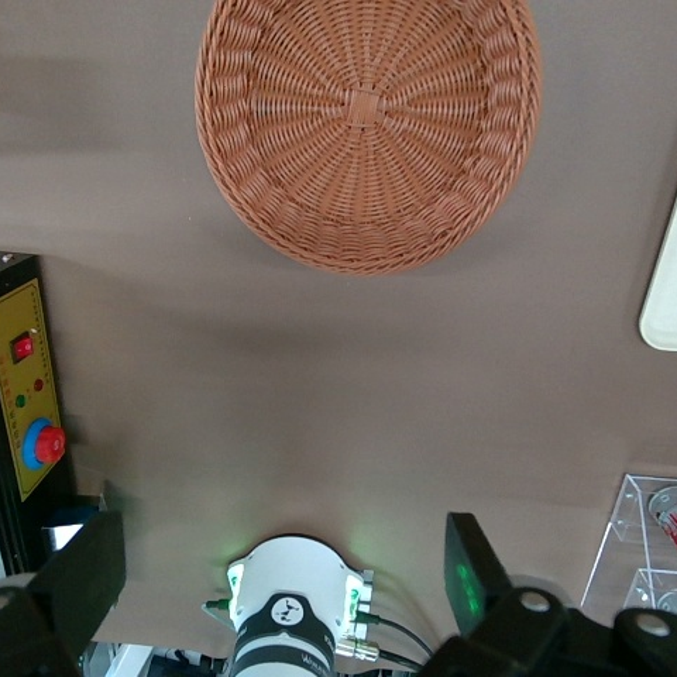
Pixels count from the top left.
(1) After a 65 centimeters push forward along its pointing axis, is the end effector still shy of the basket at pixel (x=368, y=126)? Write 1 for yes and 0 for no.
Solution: 0
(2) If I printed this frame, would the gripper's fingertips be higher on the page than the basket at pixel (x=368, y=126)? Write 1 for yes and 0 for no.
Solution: 0
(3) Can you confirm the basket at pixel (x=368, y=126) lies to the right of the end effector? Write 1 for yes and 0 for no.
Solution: 1
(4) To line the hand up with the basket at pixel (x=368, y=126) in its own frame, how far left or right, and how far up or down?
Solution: right: 5.1 centimeters and up: 19.7 centimeters
